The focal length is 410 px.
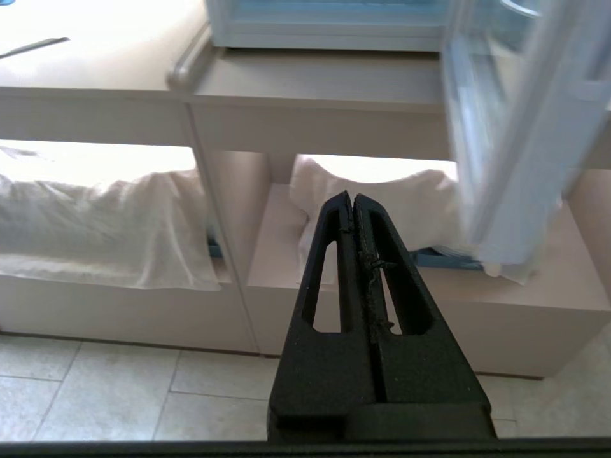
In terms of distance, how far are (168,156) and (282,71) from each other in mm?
427

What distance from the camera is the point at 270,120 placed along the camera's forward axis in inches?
23.80

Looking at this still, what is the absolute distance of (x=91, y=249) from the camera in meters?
1.01

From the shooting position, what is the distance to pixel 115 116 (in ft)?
2.08

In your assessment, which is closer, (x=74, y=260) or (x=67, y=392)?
(x=74, y=260)

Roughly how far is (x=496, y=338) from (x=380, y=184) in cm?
53.0

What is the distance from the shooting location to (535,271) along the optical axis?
37.41 inches

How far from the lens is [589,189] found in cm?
99.9

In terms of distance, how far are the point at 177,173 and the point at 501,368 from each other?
3.305 ft

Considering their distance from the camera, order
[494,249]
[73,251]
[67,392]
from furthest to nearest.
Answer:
1. [67,392]
2. [73,251]
3. [494,249]

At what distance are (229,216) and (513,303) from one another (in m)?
0.65

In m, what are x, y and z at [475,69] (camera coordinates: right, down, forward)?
(0.198, -0.187, 0.477)

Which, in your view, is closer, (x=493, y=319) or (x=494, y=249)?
(x=494, y=249)

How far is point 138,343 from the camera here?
130.7 cm

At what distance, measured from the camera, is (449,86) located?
49.5cm

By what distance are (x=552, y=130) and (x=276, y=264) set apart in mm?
801

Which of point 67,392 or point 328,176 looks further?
point 67,392

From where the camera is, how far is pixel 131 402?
1.21m

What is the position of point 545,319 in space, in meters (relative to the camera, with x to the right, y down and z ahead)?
(0.550, 0.207, 0.931)

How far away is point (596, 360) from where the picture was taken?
48.00 inches

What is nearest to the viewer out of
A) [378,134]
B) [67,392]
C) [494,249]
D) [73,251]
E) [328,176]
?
[494,249]

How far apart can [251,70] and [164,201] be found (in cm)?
42.1

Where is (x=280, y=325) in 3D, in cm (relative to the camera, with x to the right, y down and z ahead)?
(-6.5, 25.3, 109.2)
